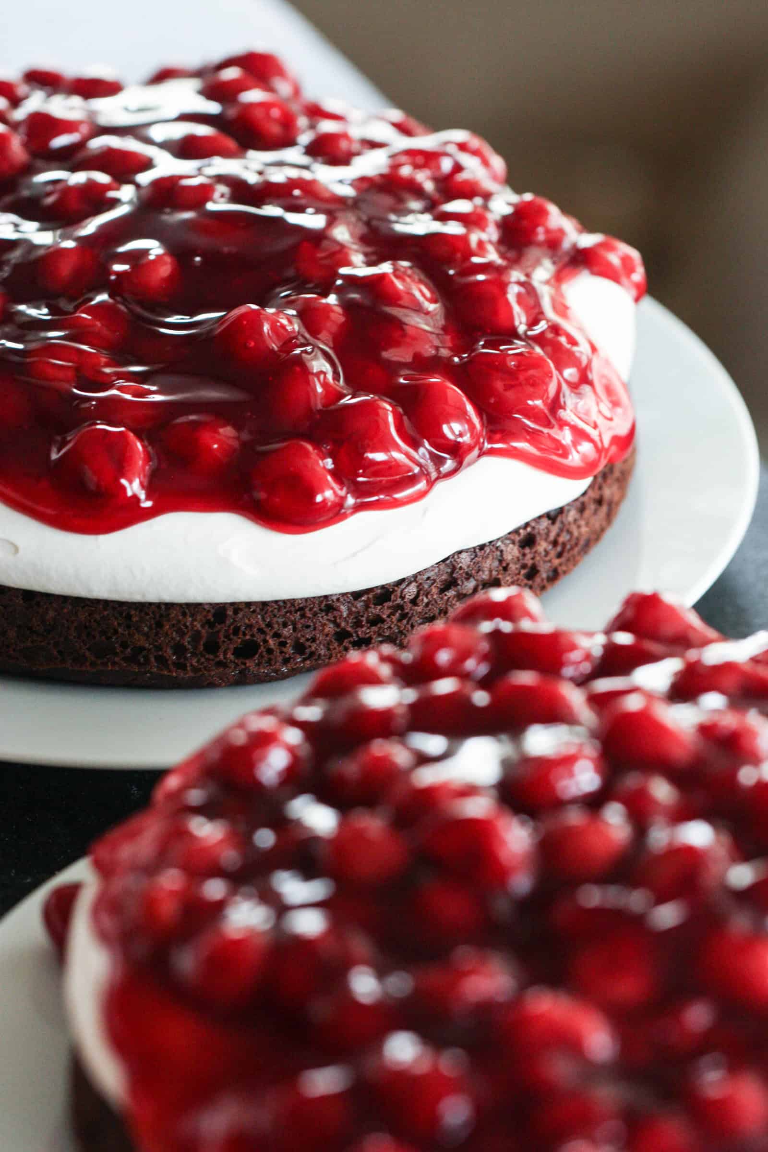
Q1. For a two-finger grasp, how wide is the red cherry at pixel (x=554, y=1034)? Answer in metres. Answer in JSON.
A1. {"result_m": 0.018}

